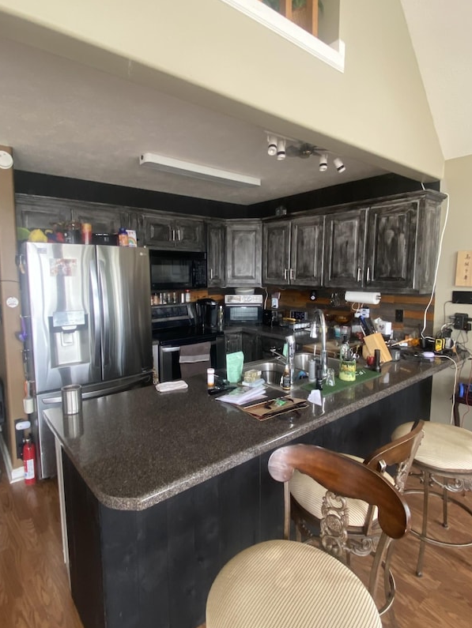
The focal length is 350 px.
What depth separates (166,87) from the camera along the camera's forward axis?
1294 millimetres

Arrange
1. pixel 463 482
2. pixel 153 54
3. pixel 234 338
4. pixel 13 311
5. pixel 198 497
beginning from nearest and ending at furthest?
1. pixel 153 54
2. pixel 198 497
3. pixel 463 482
4. pixel 13 311
5. pixel 234 338

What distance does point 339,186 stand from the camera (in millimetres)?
3623

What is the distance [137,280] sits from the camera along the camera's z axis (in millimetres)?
3078

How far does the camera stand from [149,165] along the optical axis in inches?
107

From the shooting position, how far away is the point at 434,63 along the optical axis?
2.21 meters

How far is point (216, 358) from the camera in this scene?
4.05 metres

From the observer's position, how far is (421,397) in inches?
116

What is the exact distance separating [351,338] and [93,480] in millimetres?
2845

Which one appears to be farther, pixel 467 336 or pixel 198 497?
pixel 467 336

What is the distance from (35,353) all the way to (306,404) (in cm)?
201

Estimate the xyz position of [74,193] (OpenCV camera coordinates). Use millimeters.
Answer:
(-1577, -1184, 3360)

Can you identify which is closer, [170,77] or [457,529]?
[170,77]

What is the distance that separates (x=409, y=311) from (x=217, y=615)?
2908mm

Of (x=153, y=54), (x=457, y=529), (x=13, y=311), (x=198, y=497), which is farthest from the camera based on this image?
(x=13, y=311)

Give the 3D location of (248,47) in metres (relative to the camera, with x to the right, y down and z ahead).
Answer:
(0.05, -1.09, 1.40)

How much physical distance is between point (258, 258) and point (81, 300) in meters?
2.29

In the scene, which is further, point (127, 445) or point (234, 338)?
point (234, 338)

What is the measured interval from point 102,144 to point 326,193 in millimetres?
2327

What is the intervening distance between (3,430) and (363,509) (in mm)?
3185

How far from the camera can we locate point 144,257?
10.2 feet

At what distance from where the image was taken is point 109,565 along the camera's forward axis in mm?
1210

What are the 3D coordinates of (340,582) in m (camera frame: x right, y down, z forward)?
(0.32, 0.82, 1.07)
